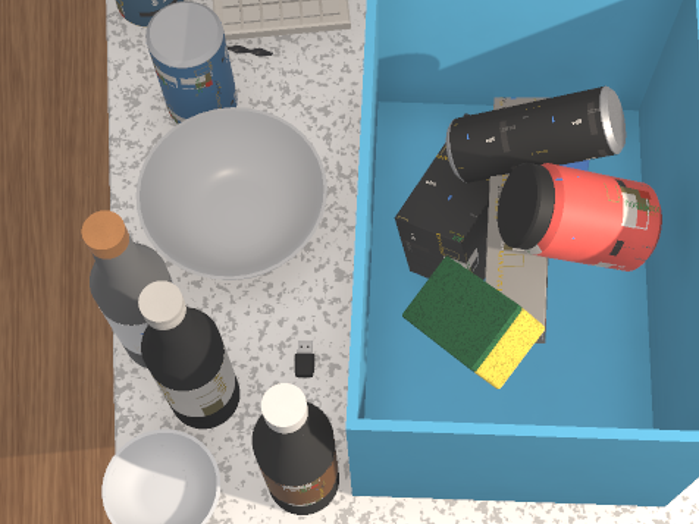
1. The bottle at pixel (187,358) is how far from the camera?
89.1 centimeters
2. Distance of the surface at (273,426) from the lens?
80.4 centimeters
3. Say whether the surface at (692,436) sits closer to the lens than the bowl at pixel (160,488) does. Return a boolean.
True
